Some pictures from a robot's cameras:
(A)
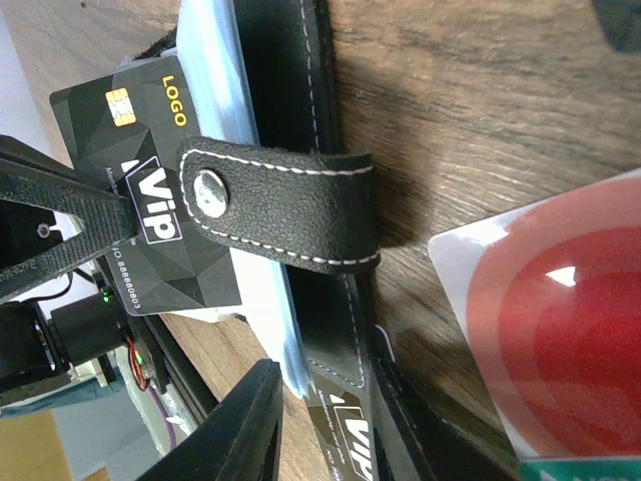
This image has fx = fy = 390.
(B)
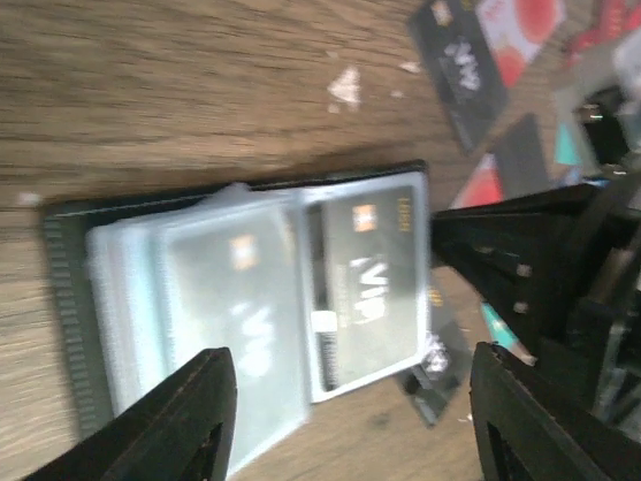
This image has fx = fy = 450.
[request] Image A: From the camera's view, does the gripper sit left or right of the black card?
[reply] Right
